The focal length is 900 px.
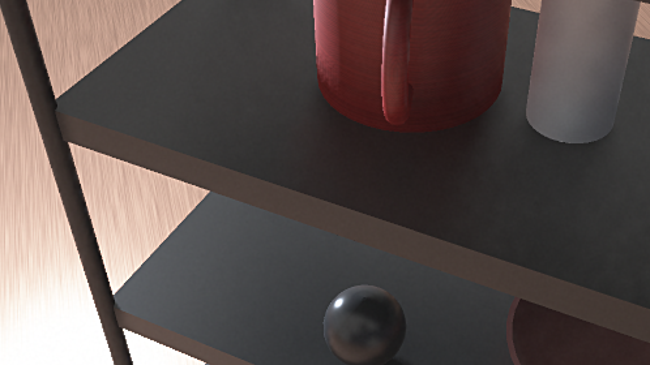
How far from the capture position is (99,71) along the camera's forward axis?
44.3cm

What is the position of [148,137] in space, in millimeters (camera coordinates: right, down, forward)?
(-77, -20, 403)

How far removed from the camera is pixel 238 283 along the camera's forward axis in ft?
1.701

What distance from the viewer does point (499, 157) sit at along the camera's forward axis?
384 mm

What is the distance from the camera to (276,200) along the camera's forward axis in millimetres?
382

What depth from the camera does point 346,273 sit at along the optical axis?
0.521m

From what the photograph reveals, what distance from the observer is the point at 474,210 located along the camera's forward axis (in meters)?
0.359

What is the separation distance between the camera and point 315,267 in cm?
52.5

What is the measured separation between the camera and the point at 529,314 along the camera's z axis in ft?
1.549

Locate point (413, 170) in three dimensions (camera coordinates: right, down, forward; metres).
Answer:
(0.037, -0.005, 0.380)

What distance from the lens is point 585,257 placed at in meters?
0.337
